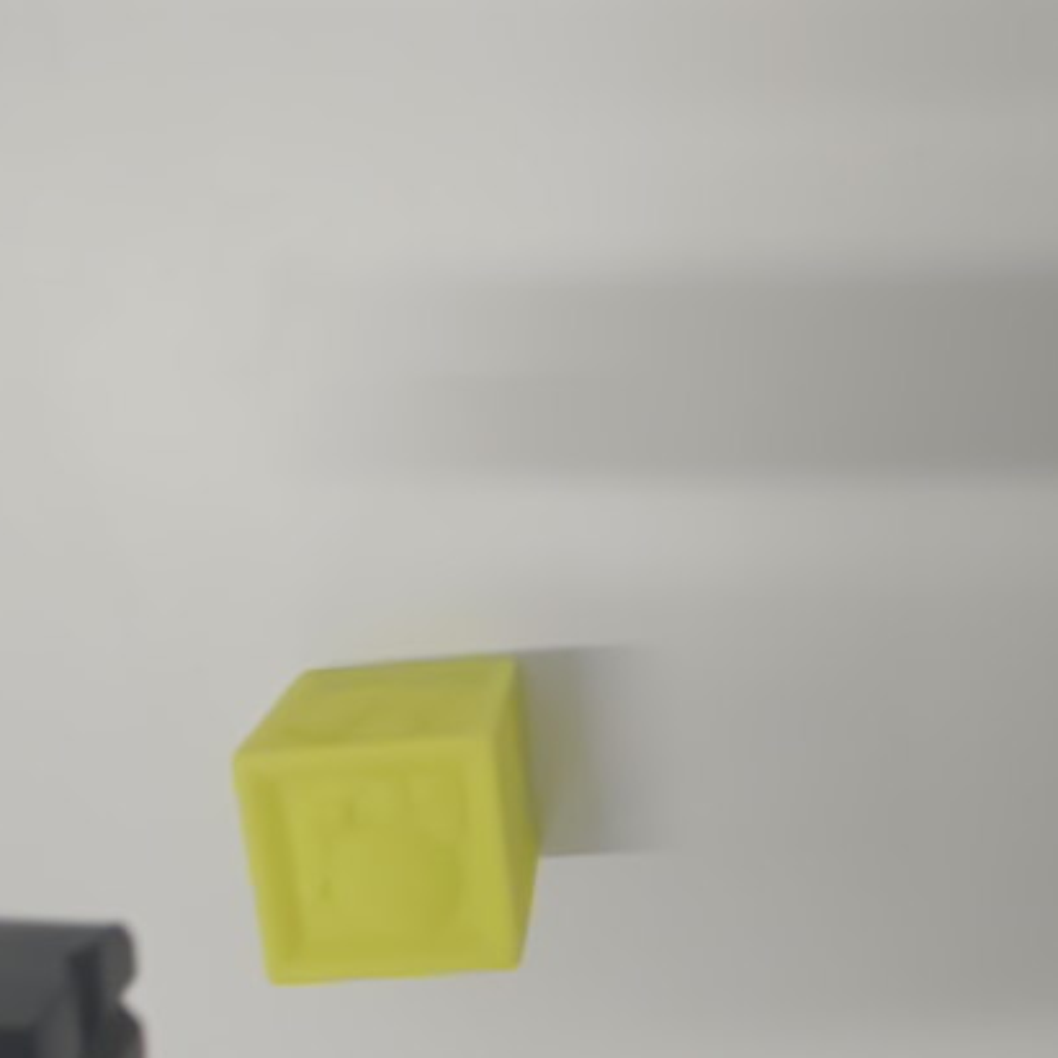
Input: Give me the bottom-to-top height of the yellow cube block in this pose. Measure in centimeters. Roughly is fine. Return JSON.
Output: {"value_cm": 5}
